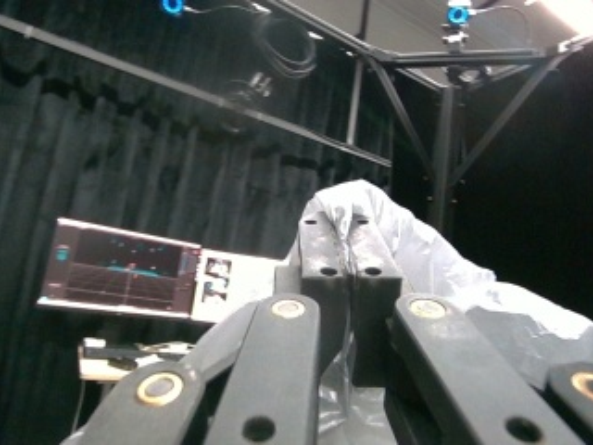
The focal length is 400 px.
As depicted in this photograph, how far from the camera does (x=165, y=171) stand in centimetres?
206.6

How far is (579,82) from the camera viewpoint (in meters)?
1.303

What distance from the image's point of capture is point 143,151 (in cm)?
202.0

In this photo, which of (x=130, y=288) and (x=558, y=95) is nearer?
(x=558, y=95)

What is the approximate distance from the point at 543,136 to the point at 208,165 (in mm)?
1553

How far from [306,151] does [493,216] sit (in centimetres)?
129.2

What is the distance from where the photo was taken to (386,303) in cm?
8.2

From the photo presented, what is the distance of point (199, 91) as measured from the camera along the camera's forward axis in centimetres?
217.9

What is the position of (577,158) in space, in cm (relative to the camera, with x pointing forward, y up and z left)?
(125.8, 20.0, -87.9)

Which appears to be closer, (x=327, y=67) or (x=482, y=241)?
(x=482, y=241)

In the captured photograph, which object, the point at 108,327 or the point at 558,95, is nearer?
the point at 558,95

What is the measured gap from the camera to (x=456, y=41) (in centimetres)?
153.3

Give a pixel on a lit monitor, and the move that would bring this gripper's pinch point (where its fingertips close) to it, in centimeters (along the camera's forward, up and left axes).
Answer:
(123, 273), offset (158.9, -21.0, 74.7)

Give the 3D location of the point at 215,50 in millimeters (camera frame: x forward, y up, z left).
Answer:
(2264, 968, 456)

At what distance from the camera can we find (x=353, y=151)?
8.828 ft

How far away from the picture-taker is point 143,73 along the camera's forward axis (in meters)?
2.047

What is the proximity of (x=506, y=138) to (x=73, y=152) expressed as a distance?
1.870 metres

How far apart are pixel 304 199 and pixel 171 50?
1.110 m
